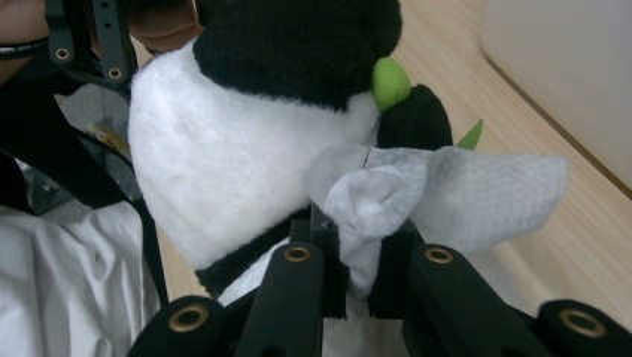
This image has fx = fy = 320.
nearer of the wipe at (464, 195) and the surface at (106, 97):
The wipe at (464, 195).
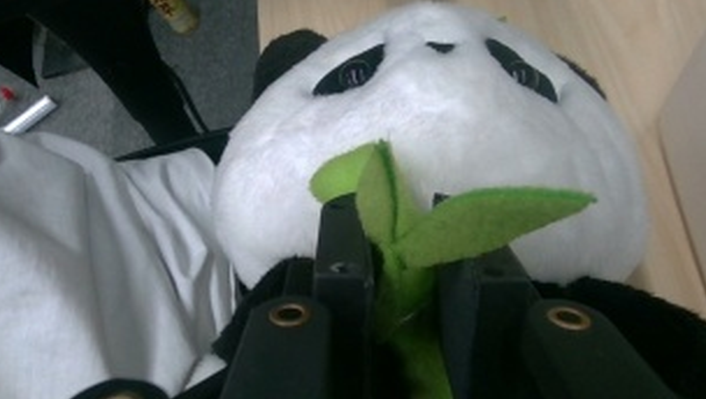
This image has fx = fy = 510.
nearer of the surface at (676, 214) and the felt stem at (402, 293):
The felt stem at (402, 293).
